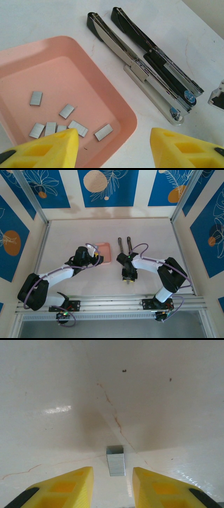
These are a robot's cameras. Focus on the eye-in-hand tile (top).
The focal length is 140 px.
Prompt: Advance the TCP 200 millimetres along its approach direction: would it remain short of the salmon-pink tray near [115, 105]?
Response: no

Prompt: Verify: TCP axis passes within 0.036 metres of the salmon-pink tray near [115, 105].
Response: no

